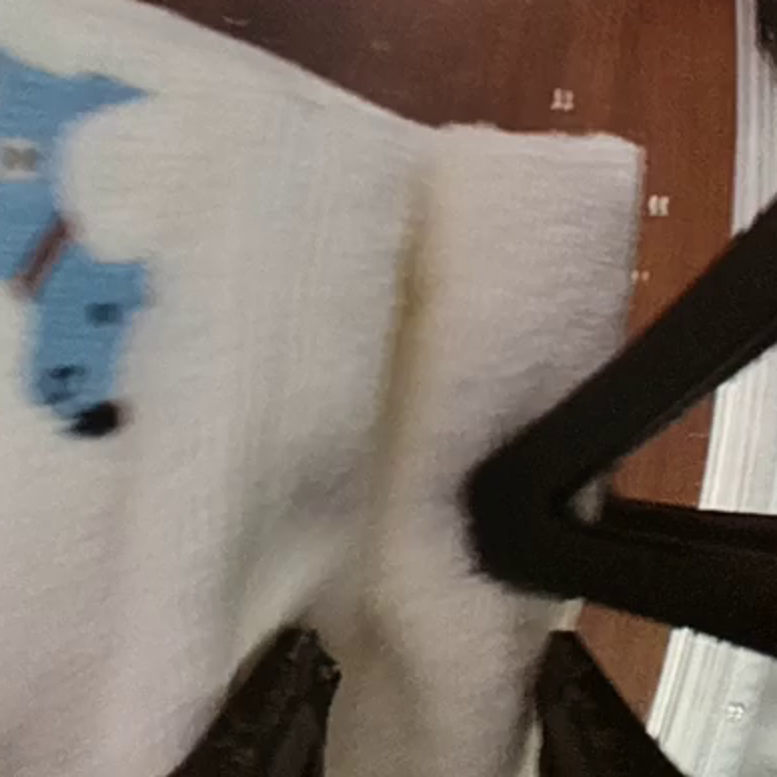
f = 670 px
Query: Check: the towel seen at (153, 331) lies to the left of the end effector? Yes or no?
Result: yes
